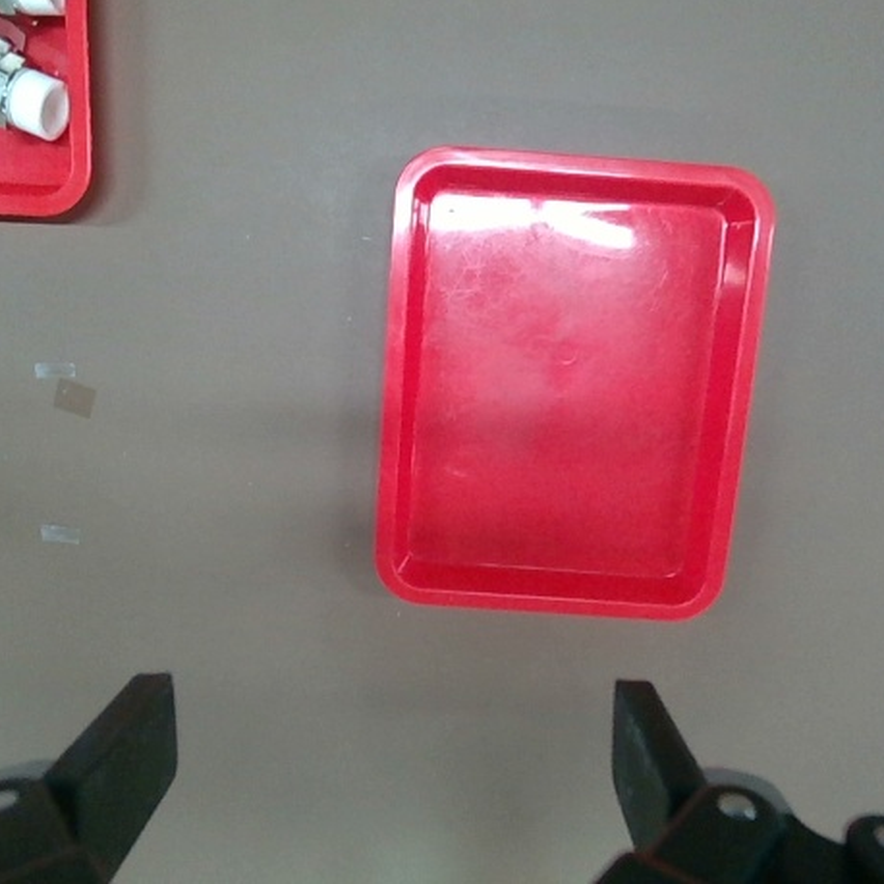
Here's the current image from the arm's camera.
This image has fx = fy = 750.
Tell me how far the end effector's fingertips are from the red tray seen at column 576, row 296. Around 43.0 centimeters
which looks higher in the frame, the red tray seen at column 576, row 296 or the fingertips The red tray seen at column 576, row 296
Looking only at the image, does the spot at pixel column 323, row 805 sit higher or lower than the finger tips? Lower
